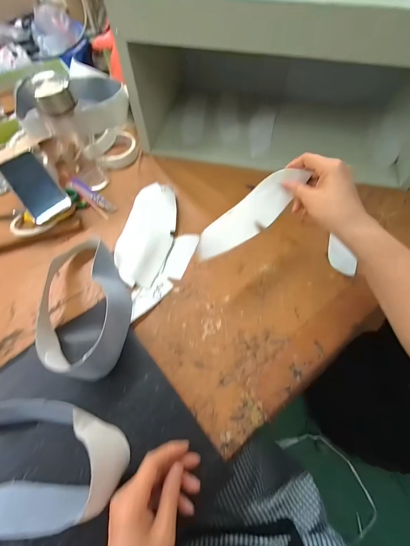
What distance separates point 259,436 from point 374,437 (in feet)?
1.296

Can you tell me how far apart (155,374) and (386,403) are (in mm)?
912

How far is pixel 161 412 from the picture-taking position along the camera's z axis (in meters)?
0.349

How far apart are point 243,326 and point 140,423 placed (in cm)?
20.3

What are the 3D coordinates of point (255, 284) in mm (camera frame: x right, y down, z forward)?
(89, 20, 459)

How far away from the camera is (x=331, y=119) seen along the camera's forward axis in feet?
2.542

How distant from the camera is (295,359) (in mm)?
395

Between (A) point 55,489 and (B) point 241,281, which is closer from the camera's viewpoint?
(A) point 55,489

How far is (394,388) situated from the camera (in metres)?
0.864

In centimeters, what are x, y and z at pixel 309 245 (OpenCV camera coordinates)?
(20.1, -5.2, 49.6)

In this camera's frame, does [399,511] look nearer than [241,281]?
No

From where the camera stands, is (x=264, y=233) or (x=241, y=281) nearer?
(x=241, y=281)

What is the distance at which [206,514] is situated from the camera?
0.375 metres

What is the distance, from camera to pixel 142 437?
1.098 ft

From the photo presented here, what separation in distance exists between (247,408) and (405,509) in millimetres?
880

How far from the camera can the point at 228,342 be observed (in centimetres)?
41.3

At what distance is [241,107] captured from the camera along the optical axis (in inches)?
25.94

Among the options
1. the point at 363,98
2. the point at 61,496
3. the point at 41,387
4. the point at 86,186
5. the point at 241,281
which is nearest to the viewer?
the point at 61,496

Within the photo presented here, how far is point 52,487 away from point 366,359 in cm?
99.9

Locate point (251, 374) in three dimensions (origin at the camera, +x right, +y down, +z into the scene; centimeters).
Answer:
(7.0, 15.2, 38.9)

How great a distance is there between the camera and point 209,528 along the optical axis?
14.66 inches

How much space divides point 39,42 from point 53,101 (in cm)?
70.3

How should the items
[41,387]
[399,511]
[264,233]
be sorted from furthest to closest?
1. [399,511]
2. [264,233]
3. [41,387]
